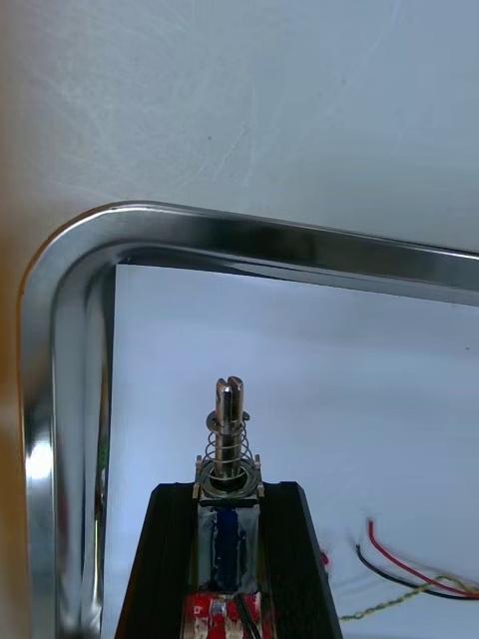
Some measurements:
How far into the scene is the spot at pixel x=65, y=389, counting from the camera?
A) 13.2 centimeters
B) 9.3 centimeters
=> A
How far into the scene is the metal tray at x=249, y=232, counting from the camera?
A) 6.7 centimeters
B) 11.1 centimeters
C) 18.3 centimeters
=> B
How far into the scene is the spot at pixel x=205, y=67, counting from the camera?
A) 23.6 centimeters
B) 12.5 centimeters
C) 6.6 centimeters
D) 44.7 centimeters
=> B
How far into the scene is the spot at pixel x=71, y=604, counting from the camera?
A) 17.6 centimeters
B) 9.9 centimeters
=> A
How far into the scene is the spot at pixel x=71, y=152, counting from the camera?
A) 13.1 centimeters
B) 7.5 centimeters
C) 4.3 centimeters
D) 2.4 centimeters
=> A
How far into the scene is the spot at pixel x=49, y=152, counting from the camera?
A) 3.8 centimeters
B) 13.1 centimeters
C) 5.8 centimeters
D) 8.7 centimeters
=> B
